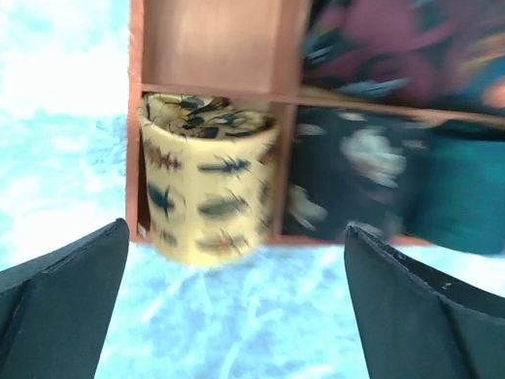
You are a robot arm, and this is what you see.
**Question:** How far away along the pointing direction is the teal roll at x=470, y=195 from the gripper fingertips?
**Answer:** 2.4 inches

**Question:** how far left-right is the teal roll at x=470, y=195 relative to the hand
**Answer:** right 5.5 inches

